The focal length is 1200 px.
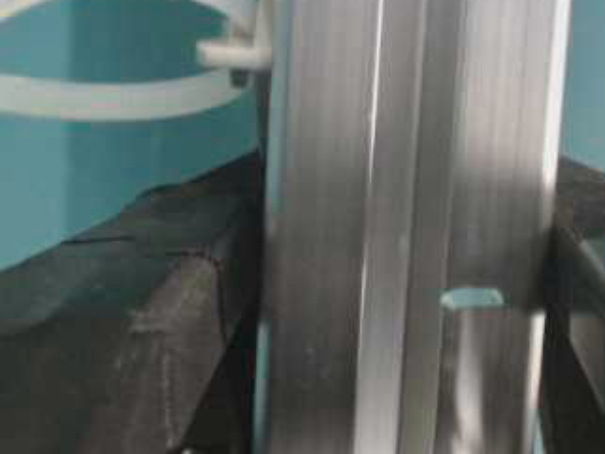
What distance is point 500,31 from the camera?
4.30 inches

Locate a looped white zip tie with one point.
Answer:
[46, 55]

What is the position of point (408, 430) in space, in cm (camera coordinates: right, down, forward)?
(1.0, 2.0, 11.7)

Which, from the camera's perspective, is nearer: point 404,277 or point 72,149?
point 404,277

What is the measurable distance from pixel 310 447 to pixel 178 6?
0.476 ft

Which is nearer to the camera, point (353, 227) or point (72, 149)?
point (353, 227)

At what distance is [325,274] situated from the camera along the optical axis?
114 millimetres

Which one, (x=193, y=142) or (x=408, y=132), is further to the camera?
(x=193, y=142)

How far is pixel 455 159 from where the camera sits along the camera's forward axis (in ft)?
0.366

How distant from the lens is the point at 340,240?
0.113 m

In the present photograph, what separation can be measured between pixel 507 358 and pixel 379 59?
0.102ft

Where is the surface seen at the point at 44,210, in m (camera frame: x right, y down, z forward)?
(-0.054, -0.004, 0.259)

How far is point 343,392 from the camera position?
11.6 cm

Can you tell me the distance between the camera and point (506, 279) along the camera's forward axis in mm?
114

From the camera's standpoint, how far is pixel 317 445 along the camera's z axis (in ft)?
0.384

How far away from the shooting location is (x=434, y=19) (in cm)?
10.9

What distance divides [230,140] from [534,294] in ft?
0.474

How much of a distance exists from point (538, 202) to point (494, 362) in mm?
16
